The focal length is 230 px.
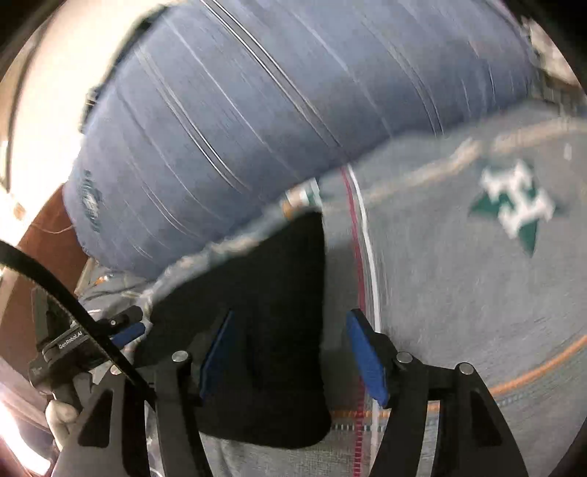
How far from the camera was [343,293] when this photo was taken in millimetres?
174

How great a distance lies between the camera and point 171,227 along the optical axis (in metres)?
0.413

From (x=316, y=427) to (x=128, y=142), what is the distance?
0.516m

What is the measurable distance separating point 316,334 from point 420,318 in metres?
0.077

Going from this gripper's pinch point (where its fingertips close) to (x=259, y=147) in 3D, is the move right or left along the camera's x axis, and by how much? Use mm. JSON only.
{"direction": "left", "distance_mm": 45}

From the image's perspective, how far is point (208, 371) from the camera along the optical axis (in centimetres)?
7.3

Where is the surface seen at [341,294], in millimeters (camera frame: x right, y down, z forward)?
(41, 34, 174)

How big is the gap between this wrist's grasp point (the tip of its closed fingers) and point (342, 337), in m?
0.050

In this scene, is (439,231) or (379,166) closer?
(439,231)

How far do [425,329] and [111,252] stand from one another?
720mm

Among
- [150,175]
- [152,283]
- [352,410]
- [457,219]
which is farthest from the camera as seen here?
[152,283]

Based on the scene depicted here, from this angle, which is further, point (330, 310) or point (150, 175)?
point (150, 175)

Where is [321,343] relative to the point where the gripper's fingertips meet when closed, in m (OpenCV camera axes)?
(0.022, 0.033, 0.031)

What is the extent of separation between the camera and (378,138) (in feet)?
0.880

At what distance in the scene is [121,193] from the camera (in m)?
0.389

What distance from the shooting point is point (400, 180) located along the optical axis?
208mm

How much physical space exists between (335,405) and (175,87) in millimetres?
452

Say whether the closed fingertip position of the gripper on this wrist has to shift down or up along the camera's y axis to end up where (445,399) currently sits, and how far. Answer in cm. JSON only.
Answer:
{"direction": "down", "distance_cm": 1.9}

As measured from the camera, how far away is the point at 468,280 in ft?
0.374

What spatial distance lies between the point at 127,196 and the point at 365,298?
1.638ft

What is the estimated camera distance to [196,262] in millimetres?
403

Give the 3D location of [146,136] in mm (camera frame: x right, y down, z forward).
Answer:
(-264, -213, 311)

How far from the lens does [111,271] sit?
1.716ft

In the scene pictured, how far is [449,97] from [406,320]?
1.013ft

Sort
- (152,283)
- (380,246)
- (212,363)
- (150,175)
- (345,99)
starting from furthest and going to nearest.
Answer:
(152,283) > (150,175) > (345,99) > (380,246) > (212,363)

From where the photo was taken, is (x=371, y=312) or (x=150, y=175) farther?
(x=150, y=175)

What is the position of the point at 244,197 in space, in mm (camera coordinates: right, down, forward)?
(-75, -91, 359)
